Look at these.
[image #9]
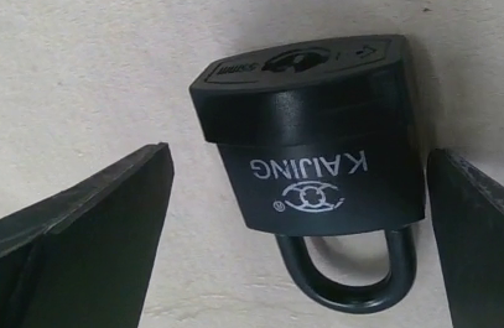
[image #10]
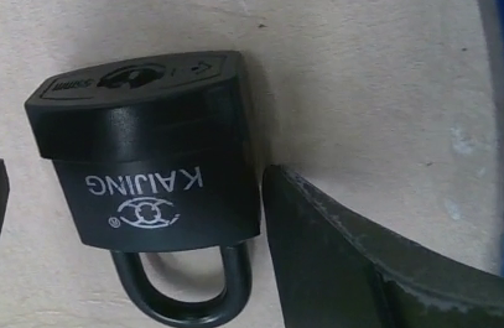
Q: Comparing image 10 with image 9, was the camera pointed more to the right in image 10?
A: yes
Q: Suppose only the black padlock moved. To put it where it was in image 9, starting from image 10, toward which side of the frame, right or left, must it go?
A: right
